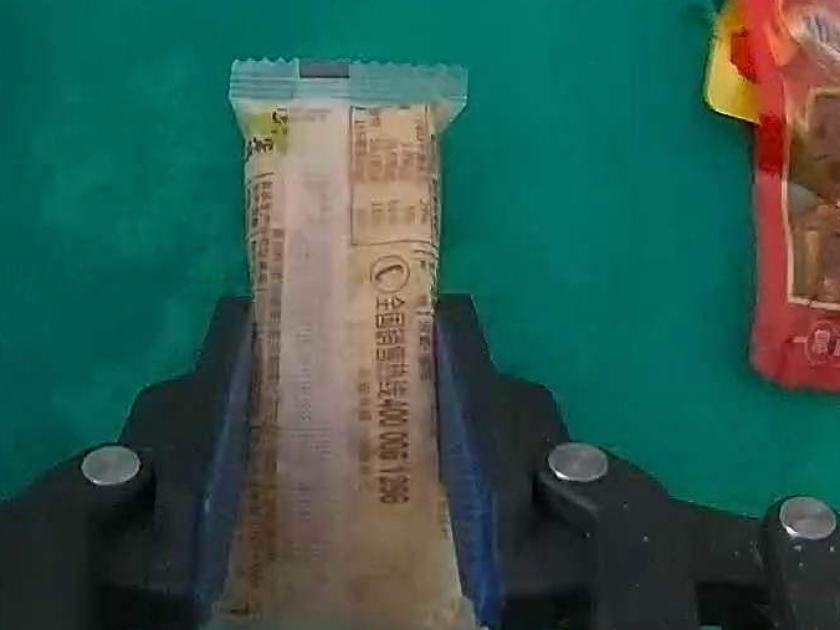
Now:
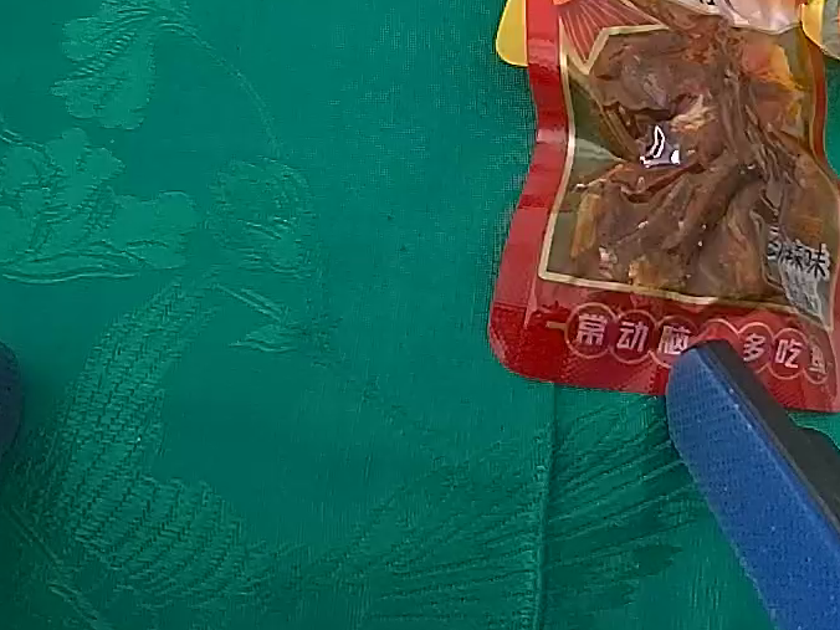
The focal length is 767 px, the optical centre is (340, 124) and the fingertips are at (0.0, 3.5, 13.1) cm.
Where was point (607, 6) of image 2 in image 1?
[810, 69]
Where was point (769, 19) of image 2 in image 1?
out of view
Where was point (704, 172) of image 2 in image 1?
out of view
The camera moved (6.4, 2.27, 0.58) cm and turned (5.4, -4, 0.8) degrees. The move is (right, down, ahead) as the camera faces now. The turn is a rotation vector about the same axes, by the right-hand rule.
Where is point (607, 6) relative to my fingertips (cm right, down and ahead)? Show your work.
Match in image 1: (810, 69)
Lens distortion: too large to triangulate
Depth by eye ≈ 13.6 cm
Right of the camera ≈ 5.0 cm
Down from the camera ≈ -2.2 cm
Offset = (right, down, depth) − fingertips = (5.0, -2.2, 13.6) − (0.0, 3.5, 13.1) = (5.0, -5.7, 0.5) cm
Is that point where the fingertips would close? no
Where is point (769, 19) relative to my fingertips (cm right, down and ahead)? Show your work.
Match in image 1: out of view, so can't triangulate
Depth by eye ≈ 15.1 cm
Right of the camera ≈ 9.6 cm
Down from the camera ≈ -2.4 cm
Offset = (right, down, depth) − fingertips = (9.6, -2.4, 15.1) − (0.0, 3.5, 13.1) = (9.6, -5.9, 2.0) cm
Is that point where the fingertips would close? no
